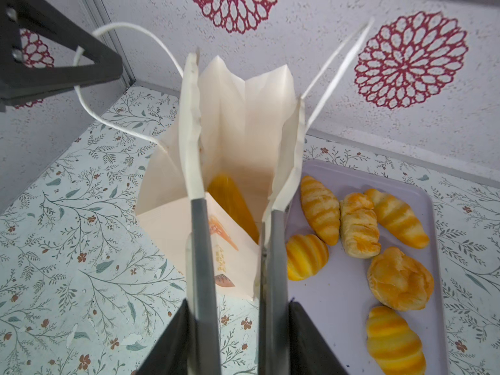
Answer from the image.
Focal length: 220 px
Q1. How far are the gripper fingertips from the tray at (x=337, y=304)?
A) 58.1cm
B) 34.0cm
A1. B)

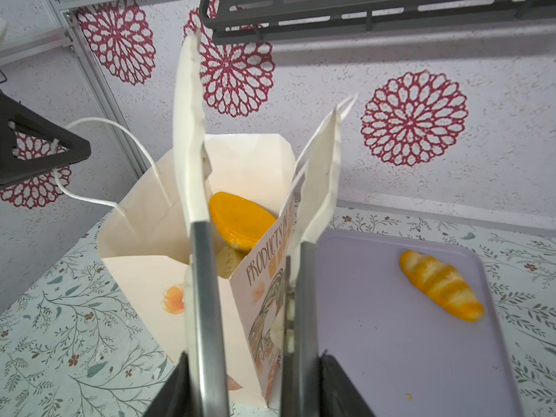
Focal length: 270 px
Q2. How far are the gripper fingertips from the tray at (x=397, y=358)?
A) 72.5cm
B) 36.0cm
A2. B)

